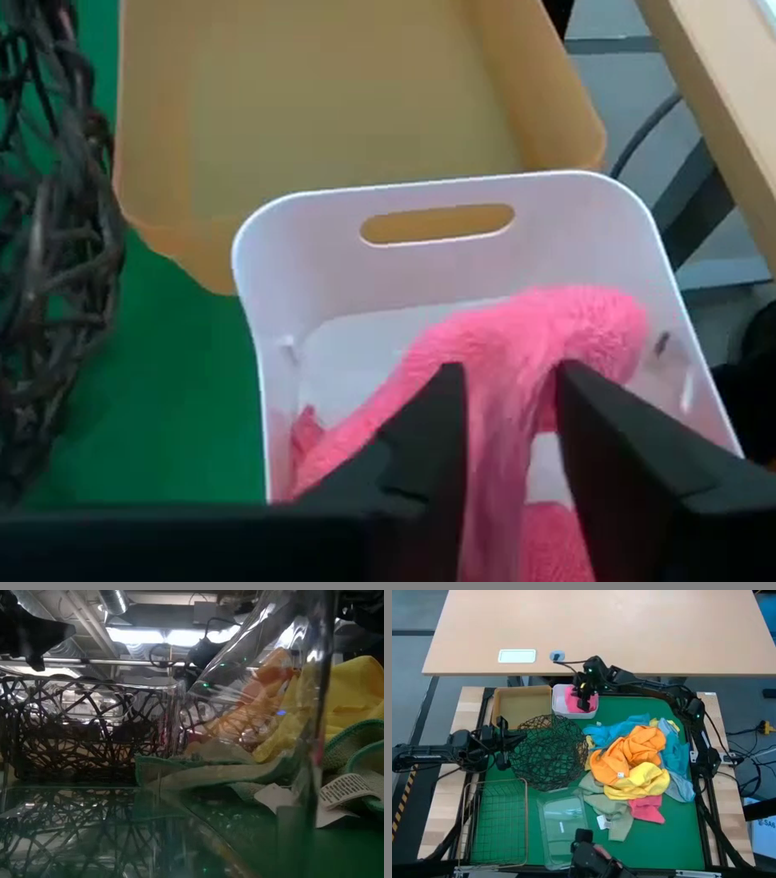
The separation between the fingertips and the white tub at pixel 321,253 measures 4.5 inches.
The remaining forward travel before the fingers are even with the pink towel at pixel 505,343 is 0.4 inches.
